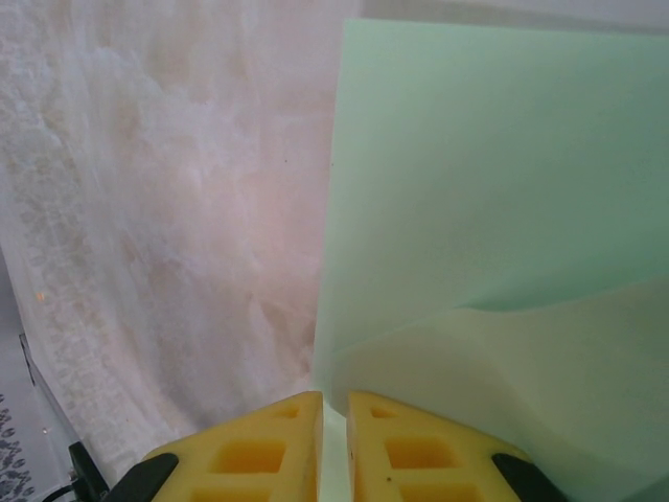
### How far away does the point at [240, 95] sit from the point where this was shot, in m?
0.092

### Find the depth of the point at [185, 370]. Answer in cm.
15.7

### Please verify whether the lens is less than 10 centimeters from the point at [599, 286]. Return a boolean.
True

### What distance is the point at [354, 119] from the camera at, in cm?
7.2

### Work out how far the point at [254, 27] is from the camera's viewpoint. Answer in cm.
8.4

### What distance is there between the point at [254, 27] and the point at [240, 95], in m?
0.015

